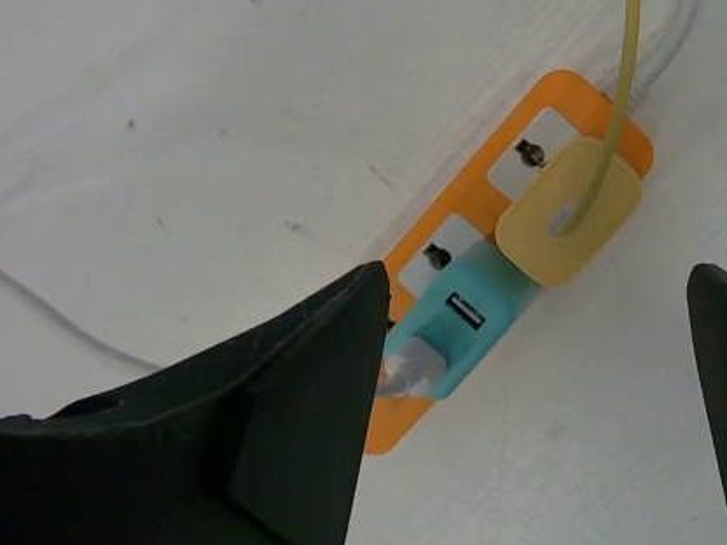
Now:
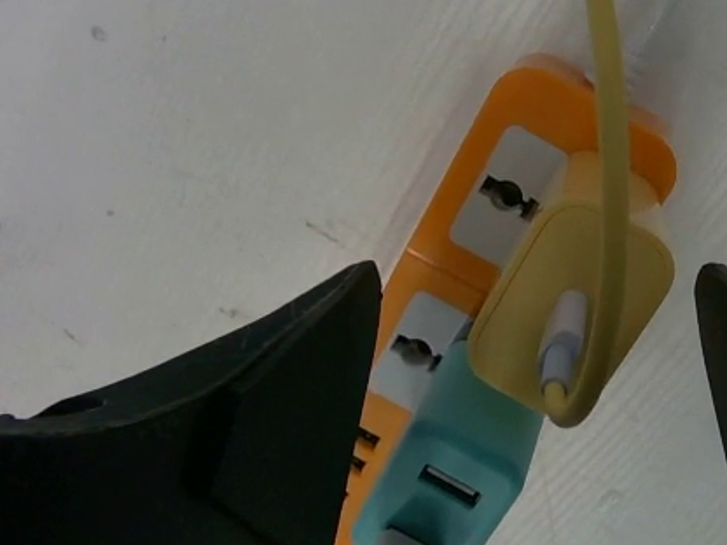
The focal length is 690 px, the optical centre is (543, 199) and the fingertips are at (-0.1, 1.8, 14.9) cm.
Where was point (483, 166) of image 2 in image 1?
[521, 131]
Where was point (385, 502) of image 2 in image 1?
[416, 318]
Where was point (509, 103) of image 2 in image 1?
[548, 92]
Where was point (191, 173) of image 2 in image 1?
[294, 114]
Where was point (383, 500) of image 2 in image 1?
[415, 317]
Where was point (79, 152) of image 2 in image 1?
[214, 83]
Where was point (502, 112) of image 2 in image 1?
[542, 97]
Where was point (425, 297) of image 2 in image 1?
[457, 217]
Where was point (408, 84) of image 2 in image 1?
[472, 78]
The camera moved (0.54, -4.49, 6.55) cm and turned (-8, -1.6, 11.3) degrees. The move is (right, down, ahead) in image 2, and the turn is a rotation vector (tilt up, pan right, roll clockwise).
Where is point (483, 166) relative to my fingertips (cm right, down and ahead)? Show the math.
Match in image 1: (521, 131)
Lens distortion: small
Corrected for the turn = (521, 131) rotated by (8, 1.6, -11.3) degrees = (517, 36)
Parallax in y = 36 − 166 = -130 px
Pixels from centre = 36 − 199 = -163 px
Depth = (focal length × move down − pixels from centre × move ahead) / parallax = (690 × (-4.49) − (-163) × 6.55) / (-130) = (-3098.1 − (-1067.65)) / (-130) = -2030.45 / (-130) = 15.6 cm
Right of the camera = (x − centre x) × depth / focal length = (483 − 543) × 15.6 / 690 = -1.4 cm
Down from the camera = (y − centre y) × depth / focal length = (166 − 199) × 15.6 / 690 = -0.7 cm
Offset = (right, down, depth) − fingertips = (-1.4, -0.7, 15.6) − (-0.1, 1.8, 14.9) = (-1.3, -2.5, 0.7) cm
Would the fingertips close on that exact spot? no
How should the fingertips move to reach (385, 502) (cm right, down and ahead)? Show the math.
Match in image 1: (416, 318)
Lens distortion: small
Corrected for the turn = (416, 318) rotated by (8, 1.6, -11.3) degrees = (453, 241)
Parallax in y = 241 − 502 = -261 px
Pixels from centre = 241 − 199 = 42 px
Depth = (focal length × move down − pixels from centre × move ahead) / parallax = (690 × (-4.49) − 42 × 6.55) / (-261) = (-3098.1 − 275.1) / (-261) = -3373.2 / (-261) = 12.9 cm
Right of the camera = (x − centre x) × depth / focal length = (385 − 543) × 12.9 / 690 = -3.0 cm
Down from the camera = (y − centre y) × depth / focal length = (502 − 199) × 12.9 / 690 = 5.7 cm
Offset = (right, down, depth) − fingertips = (-3.0, 5.7, 12.9) − (-0.1, 1.8, 14.9) = (-2.9, 3.9, -2.0) cm
Would the fingertips close on that exact spot? maybe
